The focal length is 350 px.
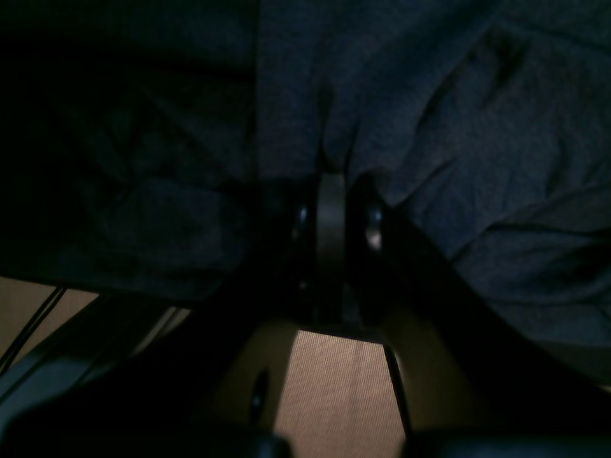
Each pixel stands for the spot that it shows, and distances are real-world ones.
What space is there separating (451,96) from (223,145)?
9.8 centimetres

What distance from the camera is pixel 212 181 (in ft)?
0.540

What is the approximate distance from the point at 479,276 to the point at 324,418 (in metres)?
1.140

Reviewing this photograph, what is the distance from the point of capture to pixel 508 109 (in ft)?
0.478

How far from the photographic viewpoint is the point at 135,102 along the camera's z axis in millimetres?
156

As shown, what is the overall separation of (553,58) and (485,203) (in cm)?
6.9

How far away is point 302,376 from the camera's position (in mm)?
1094

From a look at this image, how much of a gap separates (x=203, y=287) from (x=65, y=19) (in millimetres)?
121

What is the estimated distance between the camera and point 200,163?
0.160m

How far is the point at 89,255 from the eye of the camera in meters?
0.173

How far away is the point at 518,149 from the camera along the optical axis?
0.150 m

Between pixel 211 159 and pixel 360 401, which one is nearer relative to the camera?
pixel 211 159

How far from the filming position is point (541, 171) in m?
0.152

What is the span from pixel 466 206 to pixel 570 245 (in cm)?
7.0

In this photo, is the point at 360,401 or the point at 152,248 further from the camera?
the point at 360,401

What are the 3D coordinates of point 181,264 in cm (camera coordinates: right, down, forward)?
(-5.6, 1.6, 16.6)

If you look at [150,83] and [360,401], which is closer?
[150,83]

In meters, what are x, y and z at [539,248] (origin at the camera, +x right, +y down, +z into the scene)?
(0.121, 0.010, 0.167)

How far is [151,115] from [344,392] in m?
1.126

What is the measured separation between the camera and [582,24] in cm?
14.0

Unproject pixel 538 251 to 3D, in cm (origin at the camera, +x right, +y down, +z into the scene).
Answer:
(12.1, 1.2, 16.8)
